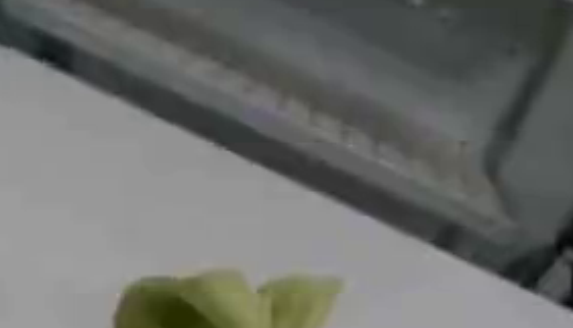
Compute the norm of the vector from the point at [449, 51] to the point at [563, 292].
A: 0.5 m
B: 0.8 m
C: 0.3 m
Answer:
A: 0.5 m
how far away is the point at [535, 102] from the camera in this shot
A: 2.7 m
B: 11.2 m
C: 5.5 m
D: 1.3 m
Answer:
D: 1.3 m
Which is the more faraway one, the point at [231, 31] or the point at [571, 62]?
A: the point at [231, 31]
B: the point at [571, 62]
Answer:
A: the point at [231, 31]
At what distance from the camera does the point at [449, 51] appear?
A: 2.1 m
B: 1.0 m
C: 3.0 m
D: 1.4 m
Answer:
D: 1.4 m
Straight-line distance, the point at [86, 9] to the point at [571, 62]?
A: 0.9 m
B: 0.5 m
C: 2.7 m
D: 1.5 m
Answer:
A: 0.9 m
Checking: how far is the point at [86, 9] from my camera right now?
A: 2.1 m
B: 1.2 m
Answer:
B: 1.2 m
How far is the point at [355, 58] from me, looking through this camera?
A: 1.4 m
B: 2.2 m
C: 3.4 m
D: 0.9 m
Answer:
A: 1.4 m
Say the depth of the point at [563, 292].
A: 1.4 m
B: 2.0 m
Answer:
A: 1.4 m
